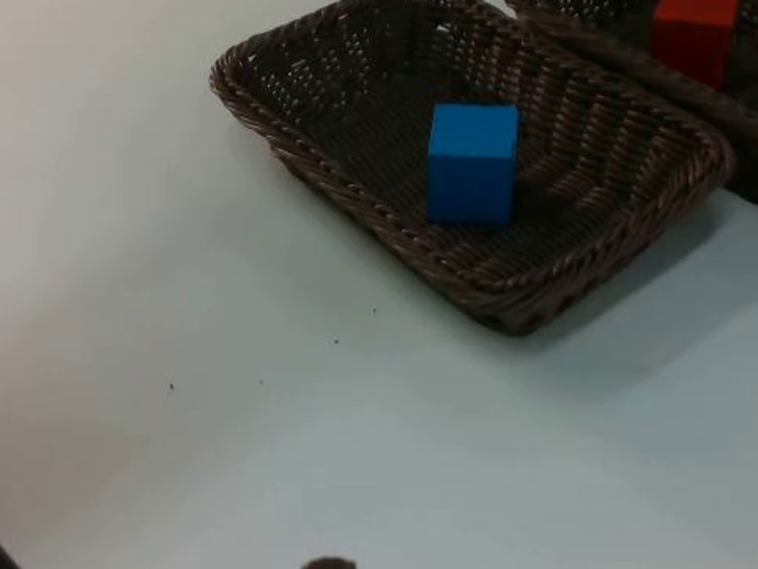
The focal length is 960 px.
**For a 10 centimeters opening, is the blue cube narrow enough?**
yes

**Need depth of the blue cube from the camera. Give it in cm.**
55.0

